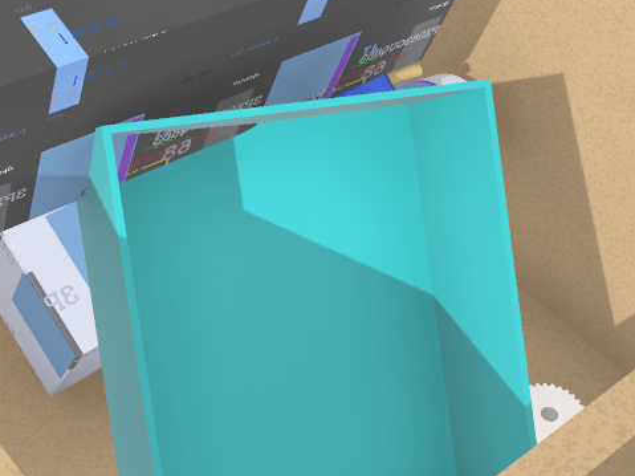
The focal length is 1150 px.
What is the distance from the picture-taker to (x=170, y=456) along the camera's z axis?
0.38 meters

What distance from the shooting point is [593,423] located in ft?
0.73

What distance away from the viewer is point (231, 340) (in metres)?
0.39

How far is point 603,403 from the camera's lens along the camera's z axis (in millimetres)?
227

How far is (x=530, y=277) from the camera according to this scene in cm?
52.8

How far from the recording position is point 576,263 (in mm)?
500

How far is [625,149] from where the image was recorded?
0.45 meters

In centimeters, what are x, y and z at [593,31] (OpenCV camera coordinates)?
(10.3, -7.7, 43.3)

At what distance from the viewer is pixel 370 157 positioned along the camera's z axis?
15.93 inches

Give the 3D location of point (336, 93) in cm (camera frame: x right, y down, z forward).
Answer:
(0.7, -5.1, 40.9)

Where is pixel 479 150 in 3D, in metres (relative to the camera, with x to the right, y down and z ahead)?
(0.051, -0.028, 0.369)

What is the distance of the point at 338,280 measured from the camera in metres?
0.40
